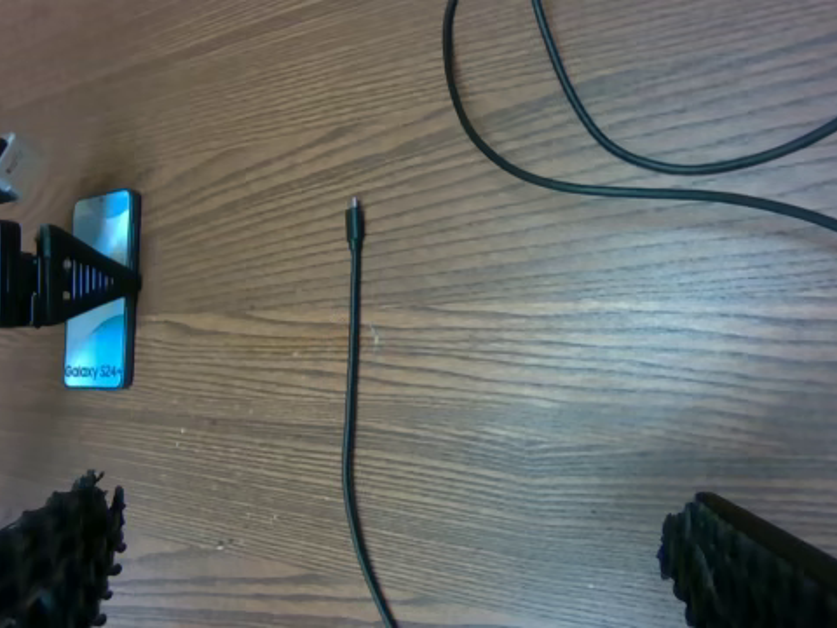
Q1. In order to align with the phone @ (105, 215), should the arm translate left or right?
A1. For the phone @ (105, 215), it's left.

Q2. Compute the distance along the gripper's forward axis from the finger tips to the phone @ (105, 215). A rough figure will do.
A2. Approximately 15 in.

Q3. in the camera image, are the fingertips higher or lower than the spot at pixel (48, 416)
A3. The fingertips are lower in the camera image.

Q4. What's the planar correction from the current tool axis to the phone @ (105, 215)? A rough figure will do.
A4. Shift 10 in left and 2 in down.

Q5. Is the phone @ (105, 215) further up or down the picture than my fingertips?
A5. In the picture, the phone @ (105, 215) appears further up.

